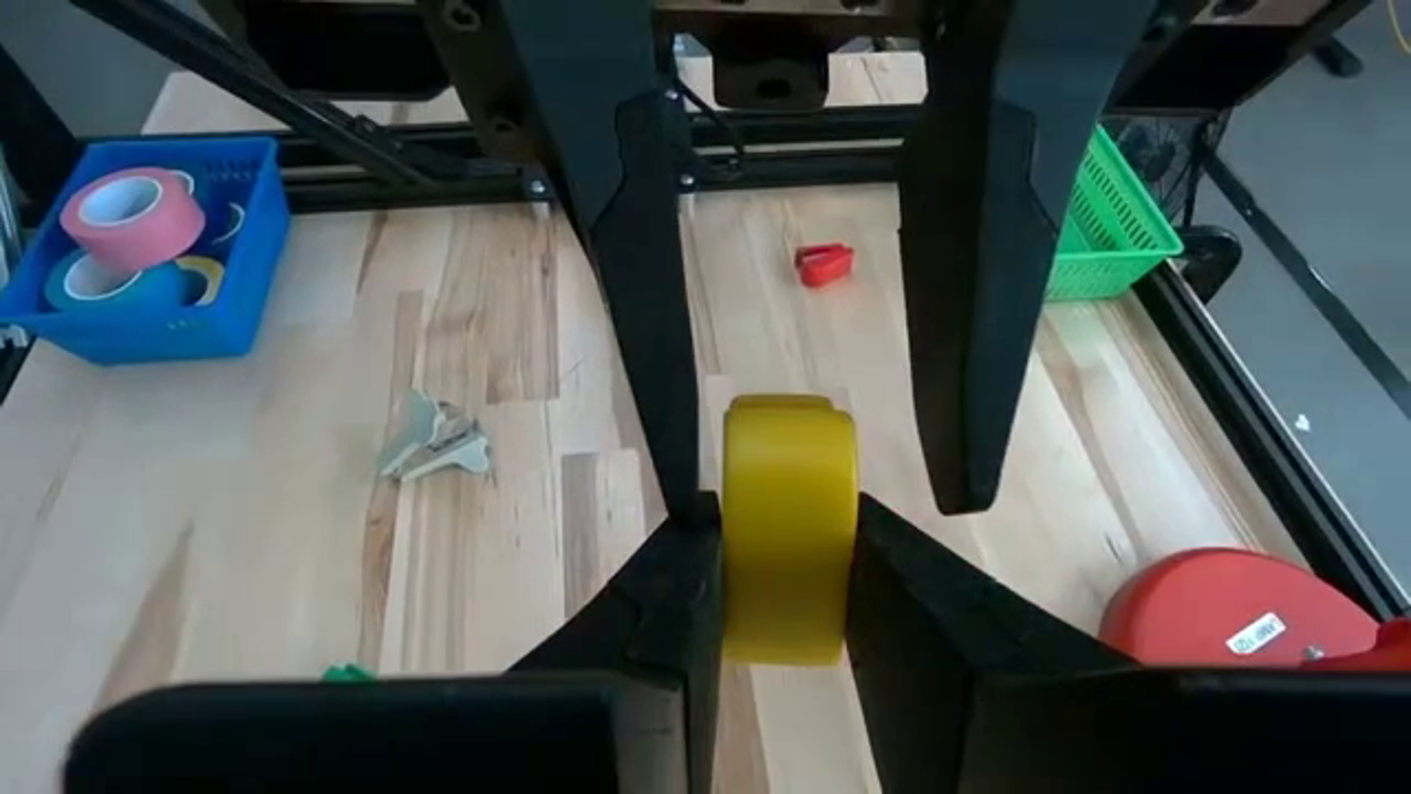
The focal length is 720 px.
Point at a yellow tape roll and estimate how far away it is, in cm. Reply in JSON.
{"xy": [790, 440], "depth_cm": 9.3}
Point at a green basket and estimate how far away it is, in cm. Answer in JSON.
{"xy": [1118, 239], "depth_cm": 50.1}
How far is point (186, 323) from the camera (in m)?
0.401
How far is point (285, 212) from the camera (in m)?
0.491
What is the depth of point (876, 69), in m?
0.657
